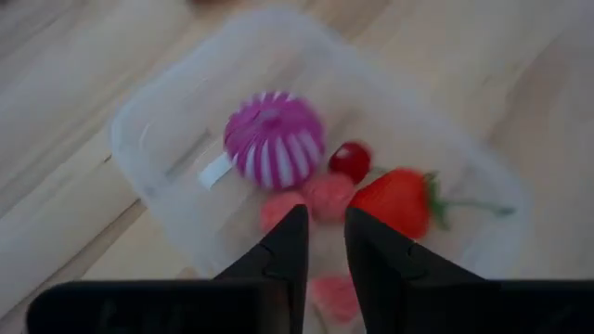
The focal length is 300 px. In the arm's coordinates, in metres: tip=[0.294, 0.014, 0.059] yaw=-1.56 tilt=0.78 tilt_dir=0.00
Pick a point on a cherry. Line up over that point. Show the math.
Cherry: pixel (350, 160)
Where the gripper would land: (317, 249)
Offset right in the image ≈ 0.018 m
Offset up in the image ≈ 0.045 m
Image right, in the arm's axes = (cos(yaw), sin(yaw)) = (cos(-1.56), sin(-1.56)) = (0.011, -1.000)
Image up, in the arm's axes = (-sin(yaw), cos(yaw)) = (1.000, 0.011)
Move = offset right * image right + offset up * image up = 0.018 * (0.011, -1.000) + 0.045 * (1.000, 0.011) = (0.045, -0.018) m
Goal = tip + move = (0.294, 0.014) + (0.045, -0.018) = (0.339, -0.004) m
Distance to move = sqrt(0.045^2 + (-0.018)^2) = 0.048 m
Lined up before the move (within 0.02 m)? 0.048 >= 0.02, so no
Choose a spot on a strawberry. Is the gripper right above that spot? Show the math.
Strawberry: pixel (398, 201)
Where the gripper would land: (317, 249)
Offset right in the image ≈ 0.037 m
Offset up in the image ≈ 0.017 m
Image right, in the arm's axes = (cos(yaw), sin(yaw)) = (cos(-1.56), sin(-1.56)) = (0.011, -1.000)
Image up, in the arm's axes = (-sin(yaw), cos(yaw)) = (1.000, 0.011)
Move = offset right * image right + offset up * image up = 0.037 * (0.011, -1.000) + 0.017 * (1.000, 0.011) = (0.017, -0.037) m
Goal = tip + move = (0.294, 0.014) + (0.017, -0.037) = (0.311, -0.023) m
Distance to move = sqrt(0.017^2 + (-0.037)^2) = 0.041 m
Lined up (within 0.02 m)? 0.041 >= 0.02, so no
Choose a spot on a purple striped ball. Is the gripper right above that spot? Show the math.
Purple striped ball: pixel (276, 138)
Where the gripper would land: (317, 249)
Offset right in the image ≈ -0.021 m
Offset up in the image ≈ 0.047 m
Image right, in the arm's axes = (cos(yaw), sin(yaw)) = (cos(-1.56), sin(-1.56)) = (0.011, -1.000)
Image up, in the arm's axes = (-sin(yaw), cos(yaw)) = (1.000, 0.011)
Move = offset right * image right + offset up * image up = -0.021 * (0.011, -1.000) + 0.047 * (1.000, 0.011) = (0.047, 0.022) m
Goal = tip + move = (0.294, 0.014) + (0.047, 0.022) = (0.341, 0.036) m
Distance to move = sqrt(0.047^2 + 0.022^2) = 0.052 m
Lined up (within 0.02 m)? 0.052 >= 0.02, so no
